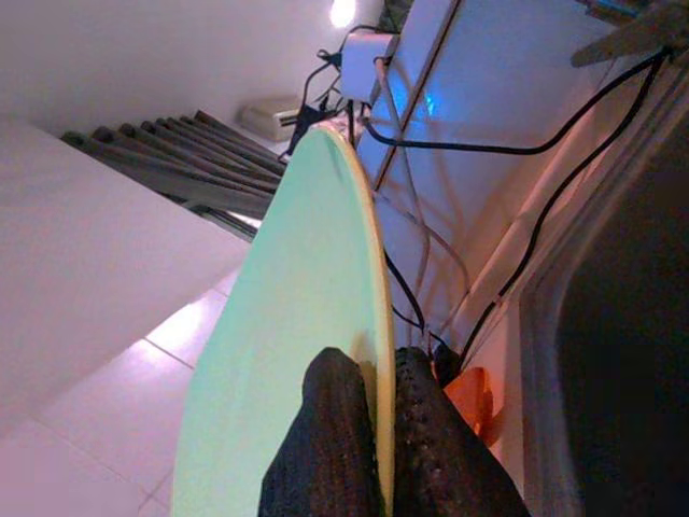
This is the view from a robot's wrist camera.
Q: Say how far pixel [603, 205] is from pixel [529, 487]. Report lengths in cm. Roughly is fine.
A: 24 cm.
Q: i need the depth for pixel [529, 487]
Report lengths in cm. Roughly is fine.
A: 24 cm.
Q: distance from camera to pixel [546, 304] (cm)? Roughly is fine.
A: 35 cm.
Q: Need depth of pixel [603, 205] from the camera. Report lengths in cm. Roughly is fine.
A: 36 cm.
Q: Tell me how far into the scene pixel [463, 180] sits, measured from the camera. Report lengths in cm. Roughly is fine.
A: 48 cm.
Q: Has pixel [493, 418] got more than 61 cm of space between it and the camera? Answer yes or no.
A: No.
Q: Give the depth of pixel [365, 109] relative to the camera. Report lengths in cm. Roughly is fine.
A: 49 cm.
